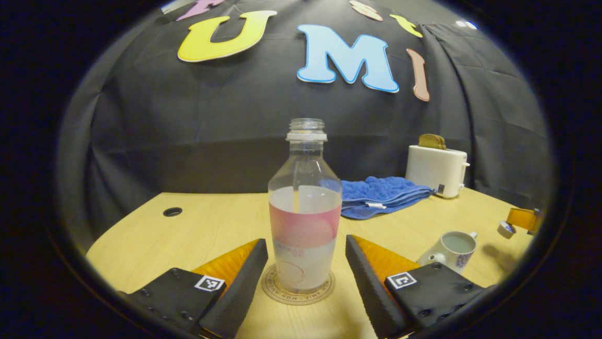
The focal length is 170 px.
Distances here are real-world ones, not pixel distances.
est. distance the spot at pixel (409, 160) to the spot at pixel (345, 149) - 275 millimeters
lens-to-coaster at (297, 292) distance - 135 millimeters
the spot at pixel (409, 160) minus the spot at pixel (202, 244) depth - 284 millimeters
